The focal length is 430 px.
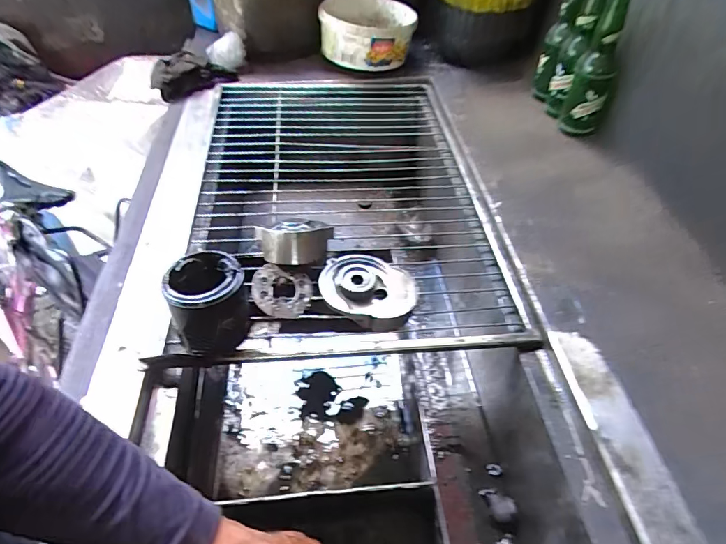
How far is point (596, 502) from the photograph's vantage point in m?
0.397

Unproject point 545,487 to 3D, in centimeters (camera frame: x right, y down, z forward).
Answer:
(19.0, 22.4, 45.4)

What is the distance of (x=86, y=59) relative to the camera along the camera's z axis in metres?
1.317

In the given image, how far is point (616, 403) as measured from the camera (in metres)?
0.429

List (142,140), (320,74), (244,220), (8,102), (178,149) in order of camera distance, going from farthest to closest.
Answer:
(8,102), (142,140), (320,74), (178,149), (244,220)

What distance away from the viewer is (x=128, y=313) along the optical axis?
21.25 inches

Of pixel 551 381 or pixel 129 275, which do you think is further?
pixel 129 275

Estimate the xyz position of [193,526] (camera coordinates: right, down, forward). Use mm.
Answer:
(-126, 189, 319)

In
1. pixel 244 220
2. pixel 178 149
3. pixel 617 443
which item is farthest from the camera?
pixel 178 149

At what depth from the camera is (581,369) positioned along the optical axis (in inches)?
17.82

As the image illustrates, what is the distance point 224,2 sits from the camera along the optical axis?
2.803 ft

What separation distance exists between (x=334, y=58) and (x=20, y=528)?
86.9cm

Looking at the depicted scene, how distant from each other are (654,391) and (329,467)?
0.388m

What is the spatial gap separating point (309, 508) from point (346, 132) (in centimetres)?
58.5

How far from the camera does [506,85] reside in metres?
0.848

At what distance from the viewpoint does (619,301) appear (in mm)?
508

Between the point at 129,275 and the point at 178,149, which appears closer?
the point at 129,275

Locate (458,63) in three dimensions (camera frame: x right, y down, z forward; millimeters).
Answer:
(200, -439, 897)

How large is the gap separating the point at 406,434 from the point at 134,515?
1.211ft

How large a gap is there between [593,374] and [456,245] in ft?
0.777

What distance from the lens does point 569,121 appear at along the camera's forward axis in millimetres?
706

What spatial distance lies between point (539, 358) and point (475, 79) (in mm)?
624

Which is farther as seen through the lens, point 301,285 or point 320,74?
point 320,74
